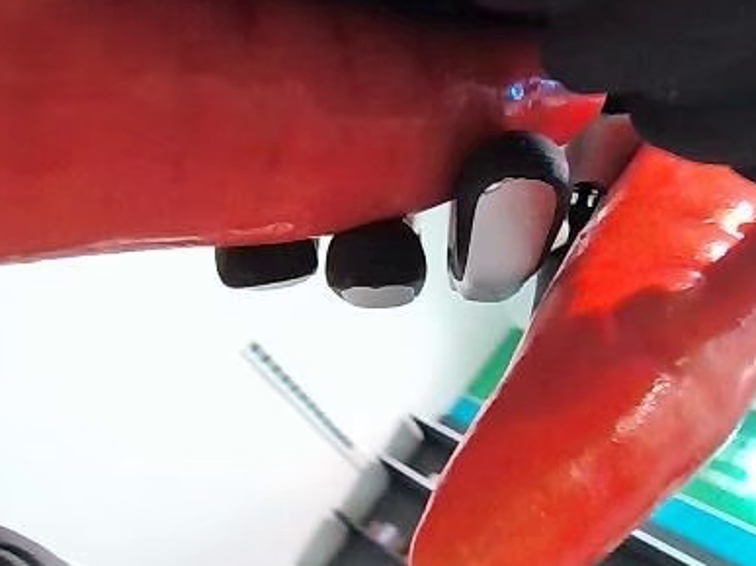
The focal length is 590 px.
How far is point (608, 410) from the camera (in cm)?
8.9
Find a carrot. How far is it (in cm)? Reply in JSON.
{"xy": [620, 418], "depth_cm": 8.9}
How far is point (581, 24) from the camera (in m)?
0.06
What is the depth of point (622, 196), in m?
0.11
